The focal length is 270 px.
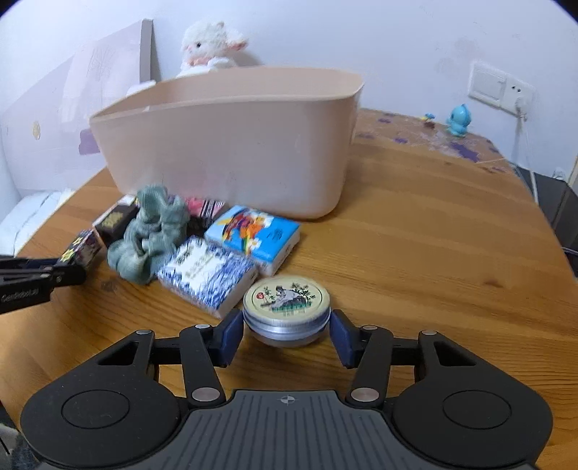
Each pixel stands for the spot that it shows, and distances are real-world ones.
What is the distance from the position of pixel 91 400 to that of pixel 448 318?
215mm

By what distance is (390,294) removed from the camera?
19.5 cm

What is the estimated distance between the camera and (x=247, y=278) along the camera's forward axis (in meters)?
0.19

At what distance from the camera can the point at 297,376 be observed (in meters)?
0.16

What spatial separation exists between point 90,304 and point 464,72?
740 millimetres

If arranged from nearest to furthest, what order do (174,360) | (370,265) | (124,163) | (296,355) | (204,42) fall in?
(174,360), (296,355), (370,265), (124,163), (204,42)

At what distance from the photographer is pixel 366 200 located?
11.01 inches

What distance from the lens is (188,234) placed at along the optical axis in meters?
0.24

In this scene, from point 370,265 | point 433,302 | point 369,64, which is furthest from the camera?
point 369,64

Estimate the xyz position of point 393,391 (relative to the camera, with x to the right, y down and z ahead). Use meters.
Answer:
(0.066, 0.086, 0.144)

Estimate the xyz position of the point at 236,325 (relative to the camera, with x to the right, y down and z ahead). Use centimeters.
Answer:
(-2.4, 3.2, 11.8)

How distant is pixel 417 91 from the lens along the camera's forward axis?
469mm

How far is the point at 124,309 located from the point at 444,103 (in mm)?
676

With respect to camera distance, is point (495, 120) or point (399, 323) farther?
point (495, 120)

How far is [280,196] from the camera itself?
0.754 ft

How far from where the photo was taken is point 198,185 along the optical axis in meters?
0.24

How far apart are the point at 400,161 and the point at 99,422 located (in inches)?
16.06

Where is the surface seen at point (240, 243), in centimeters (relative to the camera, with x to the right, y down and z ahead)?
(-3.7, -0.8, 20.5)

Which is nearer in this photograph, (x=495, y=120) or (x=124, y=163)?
(x=124, y=163)

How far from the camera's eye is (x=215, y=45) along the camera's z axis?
0.42m

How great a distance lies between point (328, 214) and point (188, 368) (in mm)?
218

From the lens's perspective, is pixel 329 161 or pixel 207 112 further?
pixel 329 161

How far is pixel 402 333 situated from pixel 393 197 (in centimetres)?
16.8
